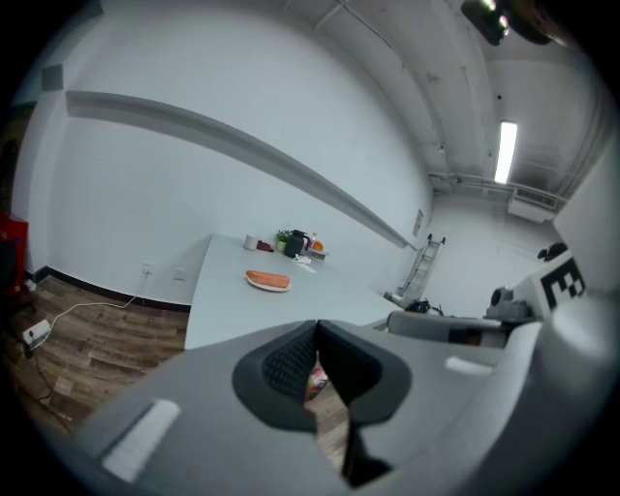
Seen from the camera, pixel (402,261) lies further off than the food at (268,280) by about 2.3m.
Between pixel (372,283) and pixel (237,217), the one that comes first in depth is pixel (237,217).
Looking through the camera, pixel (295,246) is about 1.1m away.
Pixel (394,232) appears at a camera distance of 2.1m.
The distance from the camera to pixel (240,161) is 0.9m.
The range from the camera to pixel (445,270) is 2.4m.
